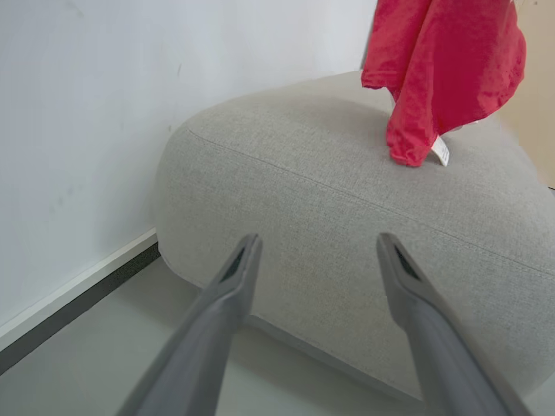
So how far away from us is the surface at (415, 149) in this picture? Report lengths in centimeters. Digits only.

31.6

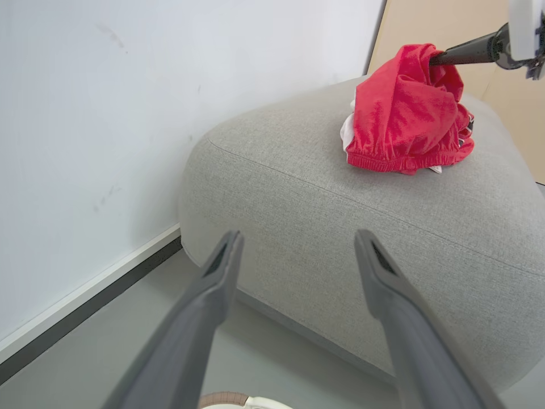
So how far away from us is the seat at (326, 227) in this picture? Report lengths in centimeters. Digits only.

34.1

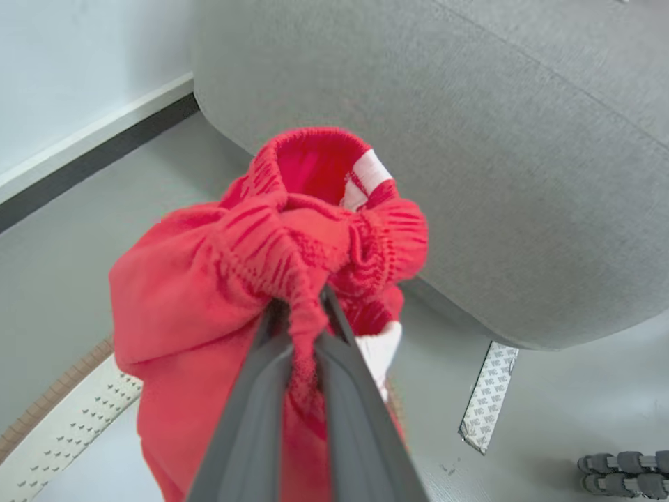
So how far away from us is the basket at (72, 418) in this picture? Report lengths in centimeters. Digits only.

23.6

